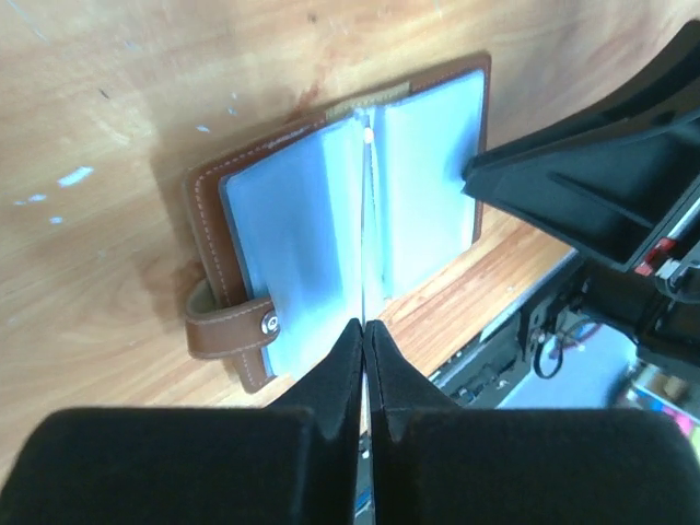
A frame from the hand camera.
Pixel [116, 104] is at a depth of 13.0 cm.
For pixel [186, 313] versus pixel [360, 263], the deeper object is pixel [360, 263].
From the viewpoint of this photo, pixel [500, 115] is 24.7 cm away.
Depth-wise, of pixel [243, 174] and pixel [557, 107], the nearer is pixel [243, 174].
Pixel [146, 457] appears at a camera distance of 3.2 cm.
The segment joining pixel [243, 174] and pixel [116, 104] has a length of 4.1 cm.
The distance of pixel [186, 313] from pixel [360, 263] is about 8.1 cm.
